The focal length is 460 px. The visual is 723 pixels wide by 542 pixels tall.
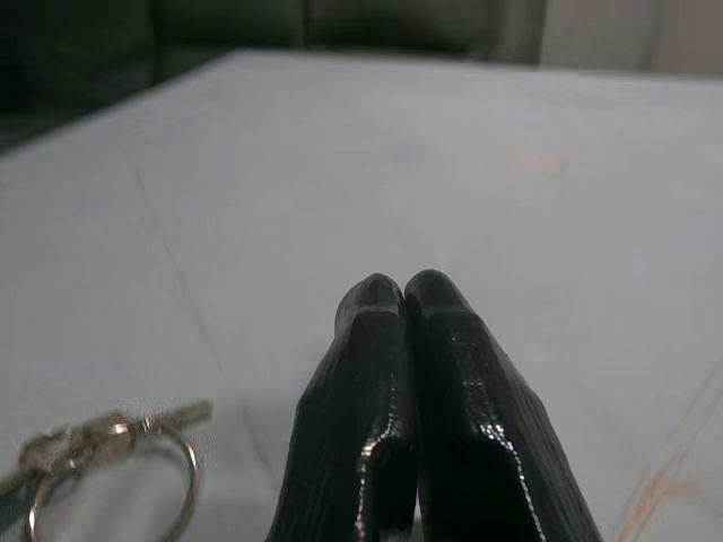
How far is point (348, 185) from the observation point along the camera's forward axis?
29.7 cm

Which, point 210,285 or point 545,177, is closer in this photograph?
point 210,285

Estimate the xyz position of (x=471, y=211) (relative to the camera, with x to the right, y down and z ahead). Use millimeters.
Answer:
(65, -31, 271)

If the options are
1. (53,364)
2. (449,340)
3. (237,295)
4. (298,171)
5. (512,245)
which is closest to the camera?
(449,340)

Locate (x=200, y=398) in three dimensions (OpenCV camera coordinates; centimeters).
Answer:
(-5.1, 4.3, 14.5)

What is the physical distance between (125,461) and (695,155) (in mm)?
447

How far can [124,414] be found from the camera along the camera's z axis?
0.454 feet

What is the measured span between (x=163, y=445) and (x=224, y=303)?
0.069 metres

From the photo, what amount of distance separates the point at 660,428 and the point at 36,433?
0.188 m

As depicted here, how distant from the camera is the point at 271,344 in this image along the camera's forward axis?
6.65 inches

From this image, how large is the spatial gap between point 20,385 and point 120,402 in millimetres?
35

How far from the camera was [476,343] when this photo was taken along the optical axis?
6.8 centimetres

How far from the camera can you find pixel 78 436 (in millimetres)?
131

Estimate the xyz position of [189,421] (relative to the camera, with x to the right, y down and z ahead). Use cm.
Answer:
(-5.2, 4.8, 13.7)

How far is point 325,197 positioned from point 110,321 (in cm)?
14.3

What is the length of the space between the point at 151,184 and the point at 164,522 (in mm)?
222

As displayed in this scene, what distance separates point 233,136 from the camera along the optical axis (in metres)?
0.373

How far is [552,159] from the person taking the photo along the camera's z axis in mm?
354

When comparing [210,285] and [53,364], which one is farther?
[210,285]

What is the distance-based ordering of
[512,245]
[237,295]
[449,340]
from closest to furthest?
[449,340] → [237,295] → [512,245]

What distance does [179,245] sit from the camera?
0.740ft

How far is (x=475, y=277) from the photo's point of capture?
0.697 feet

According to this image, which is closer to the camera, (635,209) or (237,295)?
(237,295)
